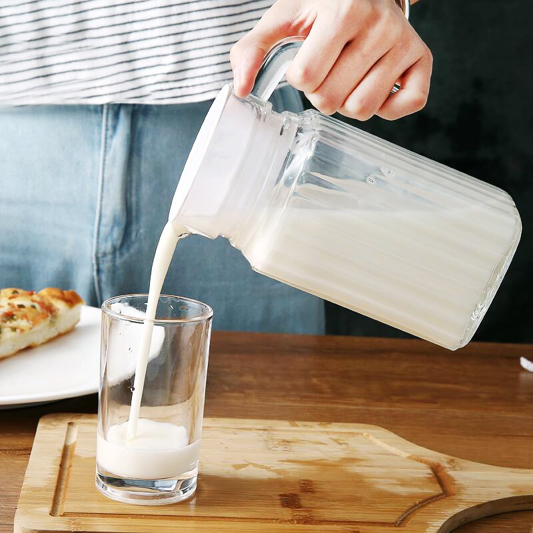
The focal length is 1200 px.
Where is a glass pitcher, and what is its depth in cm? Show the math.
Pixel: (348, 212)
Opposite edges: (196, 140), (497, 284)
Span in pixels = √((497 - 196)² + (284 - 140)²) = 334 px
True span ≈ 20.6 cm
Distance = focal length · true span / span in pixels = 1200 · 20.6 / 334 = 74.0 cm
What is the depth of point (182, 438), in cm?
75.5
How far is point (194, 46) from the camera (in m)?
1.078
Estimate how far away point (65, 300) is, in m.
1.048
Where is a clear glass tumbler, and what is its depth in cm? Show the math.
Pixel: (160, 404)
Opposite edges: (144, 504), (162, 296)
Span in pixels = √((162 - 144)² + (504 - 296)²) = 209 px
True span ≈ 13.0 cm
Distance = focal length · true span / span in pixels = 1200 · 13.0 / 209 = 74.6 cm
